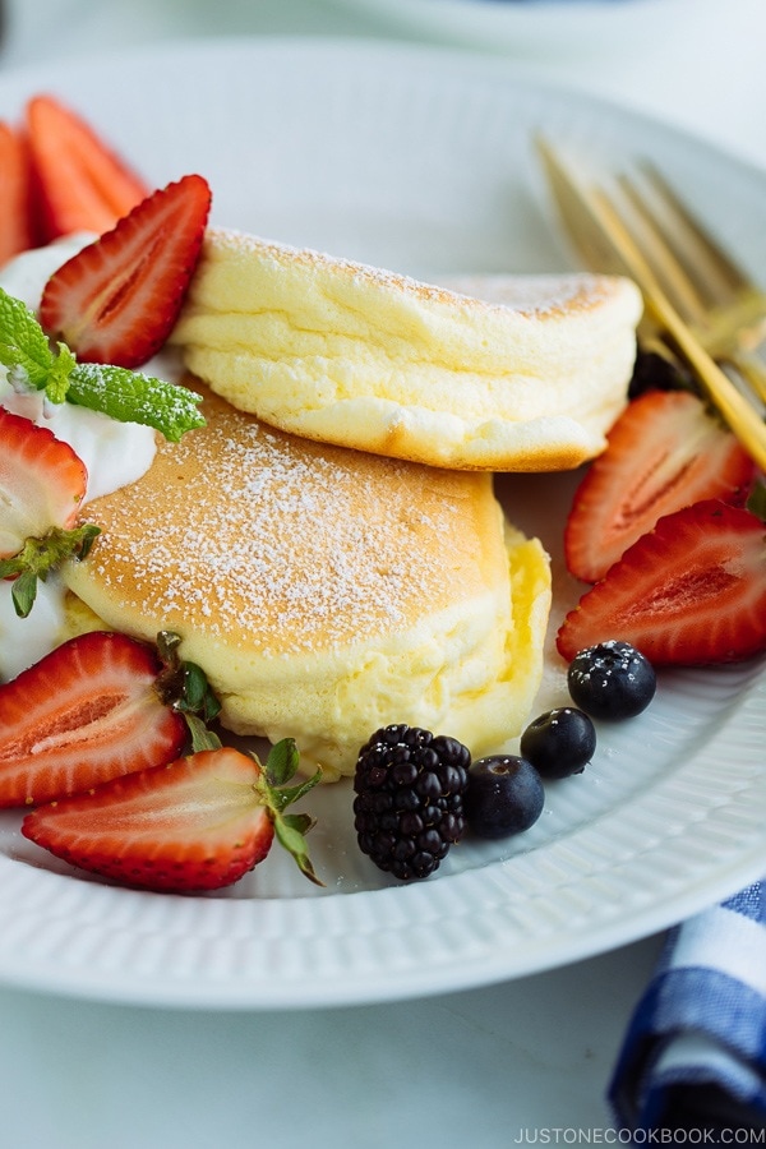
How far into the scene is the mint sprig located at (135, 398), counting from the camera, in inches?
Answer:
12.3 in, roughly.
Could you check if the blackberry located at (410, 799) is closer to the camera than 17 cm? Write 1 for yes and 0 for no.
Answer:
0
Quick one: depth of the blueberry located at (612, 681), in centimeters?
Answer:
Around 31.0 cm.
